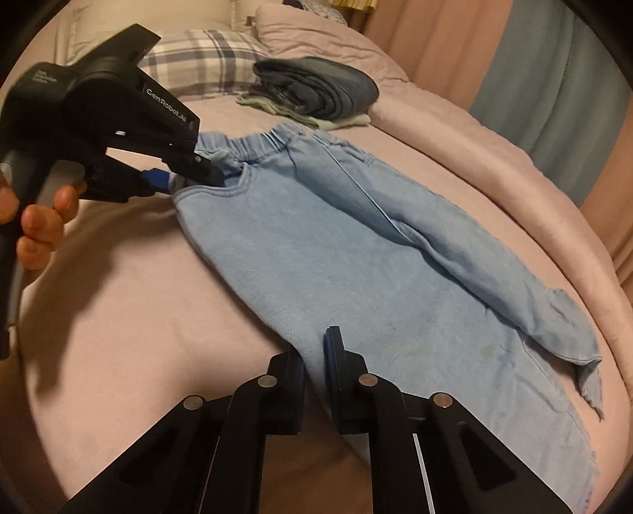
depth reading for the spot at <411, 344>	13.9 cm
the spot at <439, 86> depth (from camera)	82.1 cm
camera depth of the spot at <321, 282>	15.4 cm
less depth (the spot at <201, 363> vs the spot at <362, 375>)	the spot at <362, 375>
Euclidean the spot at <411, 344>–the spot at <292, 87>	38.5 cm
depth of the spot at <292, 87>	30.6 cm
